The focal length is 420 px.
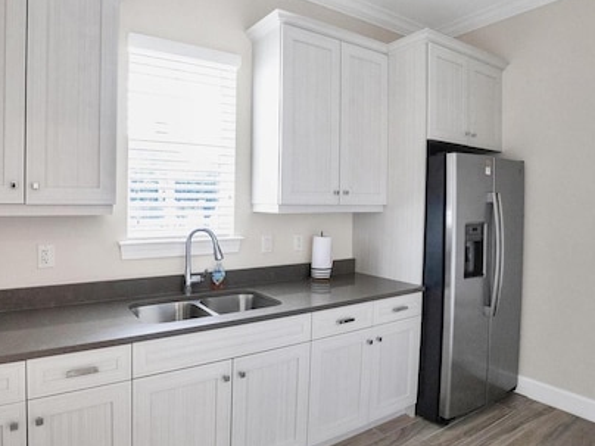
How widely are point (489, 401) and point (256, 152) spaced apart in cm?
235

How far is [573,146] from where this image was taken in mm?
3100

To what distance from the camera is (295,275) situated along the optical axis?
9.81 ft

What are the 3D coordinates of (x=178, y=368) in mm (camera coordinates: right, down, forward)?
(-534, 647, 1806)

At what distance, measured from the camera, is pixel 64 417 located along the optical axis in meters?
1.52

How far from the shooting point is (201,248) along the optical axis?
2515mm

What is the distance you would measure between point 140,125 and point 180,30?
636 millimetres

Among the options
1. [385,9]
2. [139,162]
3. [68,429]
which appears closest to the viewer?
[68,429]

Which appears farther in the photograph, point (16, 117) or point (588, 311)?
point (588, 311)

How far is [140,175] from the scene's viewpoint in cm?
230

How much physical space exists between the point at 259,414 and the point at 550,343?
2264mm

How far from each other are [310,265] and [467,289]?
40.6 inches

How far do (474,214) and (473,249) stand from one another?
0.24 m

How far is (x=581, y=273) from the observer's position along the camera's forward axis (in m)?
3.10

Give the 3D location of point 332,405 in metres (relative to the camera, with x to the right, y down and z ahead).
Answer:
(0.18, 1.03, 2.43)

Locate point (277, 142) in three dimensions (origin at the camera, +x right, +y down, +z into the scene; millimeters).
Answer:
(-134, -495, 2521)

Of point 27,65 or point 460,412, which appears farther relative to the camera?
point 460,412

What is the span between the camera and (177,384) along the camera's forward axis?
1805mm

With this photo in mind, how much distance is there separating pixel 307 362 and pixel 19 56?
6.62ft

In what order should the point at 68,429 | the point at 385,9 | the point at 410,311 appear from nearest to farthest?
the point at 68,429 < the point at 410,311 < the point at 385,9

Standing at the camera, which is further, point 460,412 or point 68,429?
point 460,412

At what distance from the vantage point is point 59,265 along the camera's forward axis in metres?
2.02

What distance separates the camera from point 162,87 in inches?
92.5
